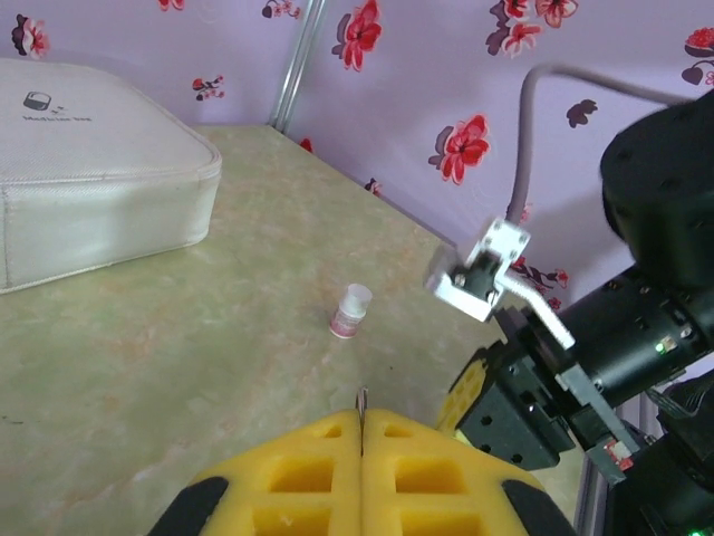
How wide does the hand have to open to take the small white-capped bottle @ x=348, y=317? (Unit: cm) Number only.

2.6

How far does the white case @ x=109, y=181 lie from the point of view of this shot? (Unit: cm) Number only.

34.4

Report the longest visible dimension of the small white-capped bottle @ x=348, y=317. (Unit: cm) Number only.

5.7

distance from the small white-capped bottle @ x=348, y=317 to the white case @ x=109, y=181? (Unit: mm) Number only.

234

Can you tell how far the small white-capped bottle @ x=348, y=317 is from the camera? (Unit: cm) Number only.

42.1

